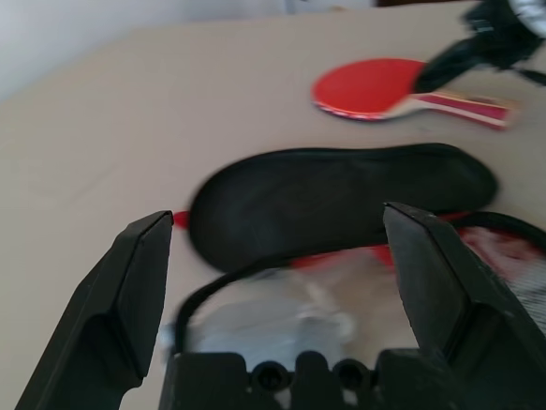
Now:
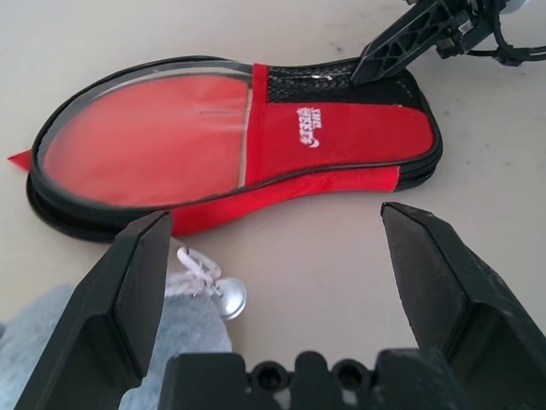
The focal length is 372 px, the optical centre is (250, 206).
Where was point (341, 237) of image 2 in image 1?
hidden
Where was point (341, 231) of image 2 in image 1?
hidden
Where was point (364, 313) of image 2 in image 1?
hidden
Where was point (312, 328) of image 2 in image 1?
hidden
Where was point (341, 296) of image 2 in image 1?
hidden
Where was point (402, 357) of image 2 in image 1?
on the gripper
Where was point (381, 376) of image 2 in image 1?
on the gripper
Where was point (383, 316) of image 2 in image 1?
hidden
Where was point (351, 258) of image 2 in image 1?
hidden
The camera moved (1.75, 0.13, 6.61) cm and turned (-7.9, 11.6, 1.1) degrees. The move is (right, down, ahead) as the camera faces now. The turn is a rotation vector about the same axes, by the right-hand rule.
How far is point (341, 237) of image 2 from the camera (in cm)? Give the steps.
Match in image 1: hidden, so can't triangulate
Depth ~ 21.5 cm
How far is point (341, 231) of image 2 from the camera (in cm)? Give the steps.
Match in image 1: hidden, so can't triangulate
Depth ~ 21.8 cm
